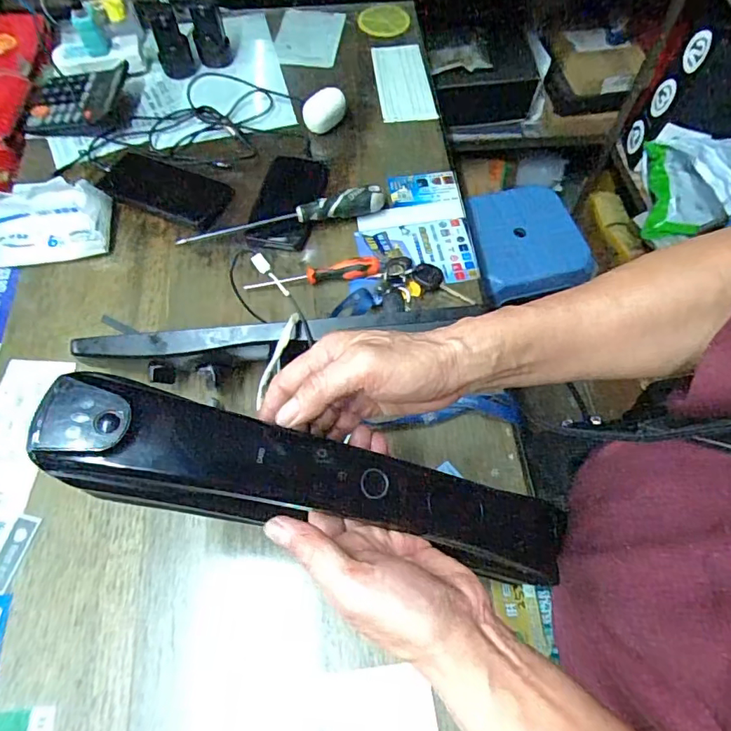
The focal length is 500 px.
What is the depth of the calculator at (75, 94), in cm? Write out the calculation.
Endpoints: (25, 133), (128, 64)
True span ≈ 18.1 cm
Apparent span = √((128 - 25)² + (133 - 64)²) = 124 px
Distance from the camera = focal length · true span / apparent span = 500 · 18.1 / 124 = 73.0 cm
